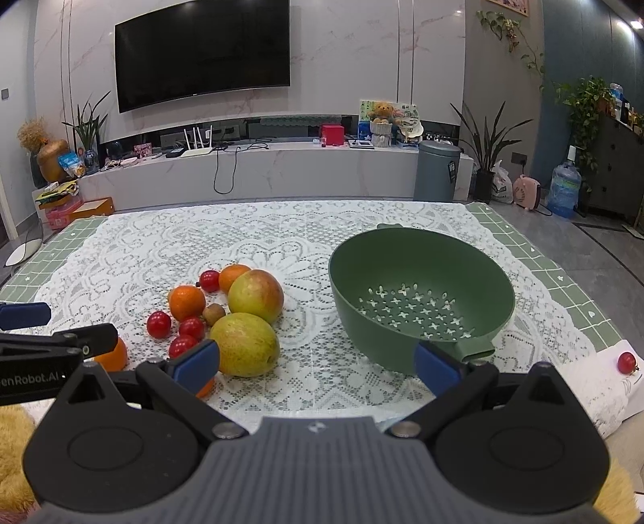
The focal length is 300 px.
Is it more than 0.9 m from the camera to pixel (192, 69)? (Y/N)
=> Y.
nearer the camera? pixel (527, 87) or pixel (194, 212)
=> Pixel (194, 212).
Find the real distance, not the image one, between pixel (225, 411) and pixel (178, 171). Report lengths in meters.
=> 1.83 m.
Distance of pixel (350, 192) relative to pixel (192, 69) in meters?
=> 1.33 m.
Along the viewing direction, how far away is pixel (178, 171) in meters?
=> 1.70 m.
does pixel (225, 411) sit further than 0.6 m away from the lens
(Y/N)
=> N.
